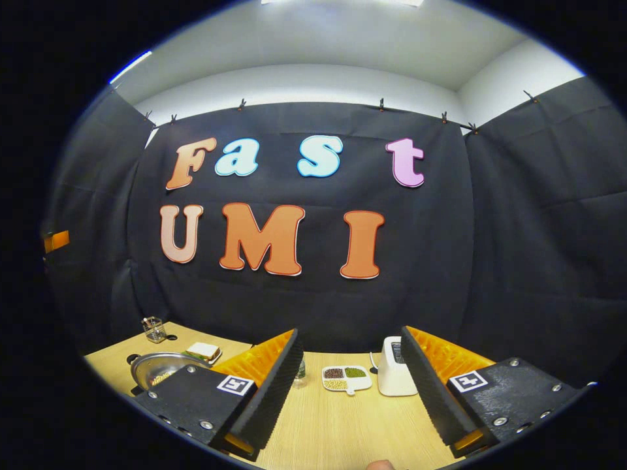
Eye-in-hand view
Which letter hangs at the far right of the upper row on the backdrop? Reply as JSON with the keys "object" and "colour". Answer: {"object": "letter t", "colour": "pink"}
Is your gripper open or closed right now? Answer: Your gripper is open.
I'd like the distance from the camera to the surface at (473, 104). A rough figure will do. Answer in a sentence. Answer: Along the camera's viewing axis, the surface at (473, 104) is 36 in out.
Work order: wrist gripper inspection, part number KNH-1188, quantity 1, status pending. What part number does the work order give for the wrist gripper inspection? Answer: The work order gives the part number as KNH-1188.
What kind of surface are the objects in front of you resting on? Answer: A light wooden tabletop
